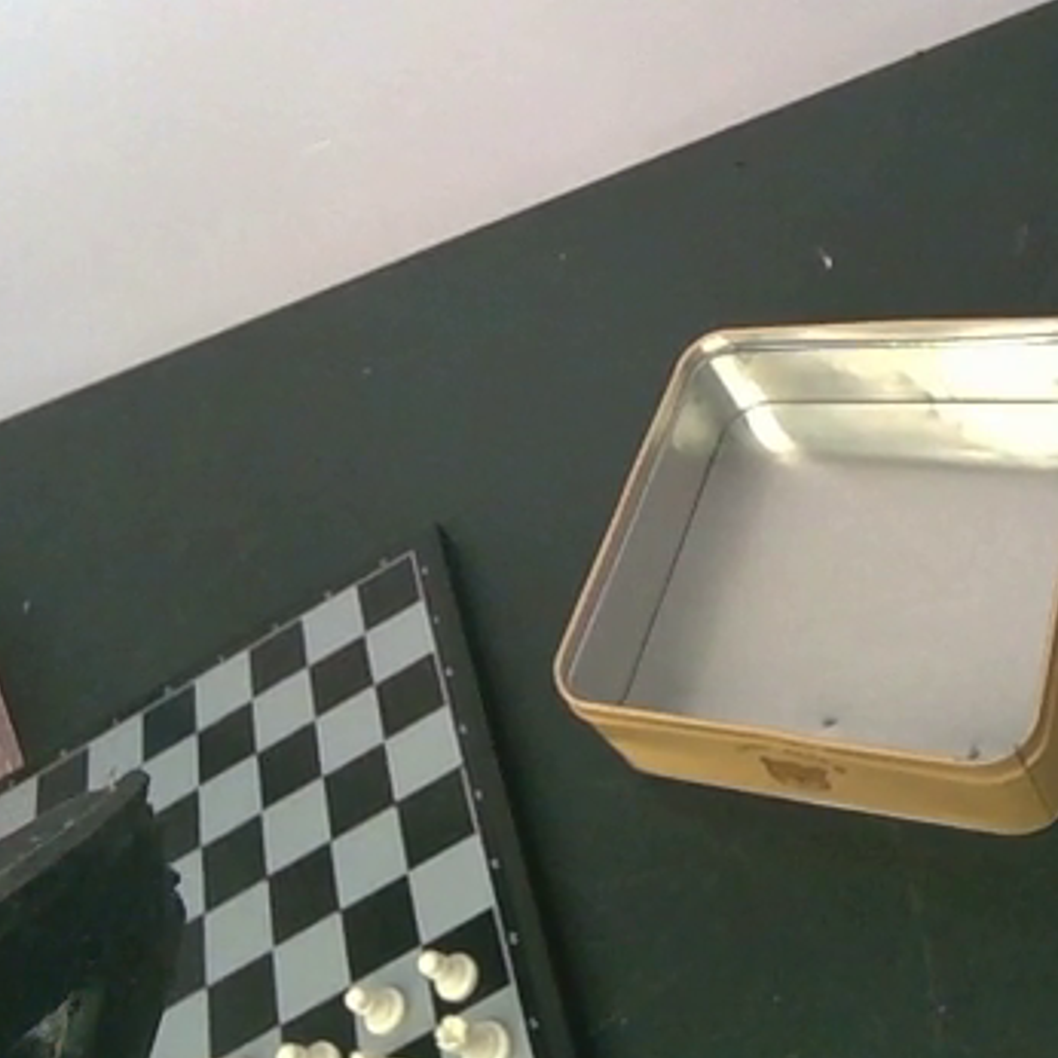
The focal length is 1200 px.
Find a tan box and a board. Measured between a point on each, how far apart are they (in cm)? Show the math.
Tan box: at (842, 606), depth ≈ 48.1 cm
Board: at (325, 796), depth ≈ 50.9 cm
Difference in the image plane ≈ 23.3 cm
Depth difference = 50.9 - 48.1 = 2.8 cm
Total distance = √(difference in the image plane² + depth difference²) = √(23.3² + 2.8²) = 23.5 cm
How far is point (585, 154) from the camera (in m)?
0.759
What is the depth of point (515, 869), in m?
0.450
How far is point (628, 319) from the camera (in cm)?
65.4
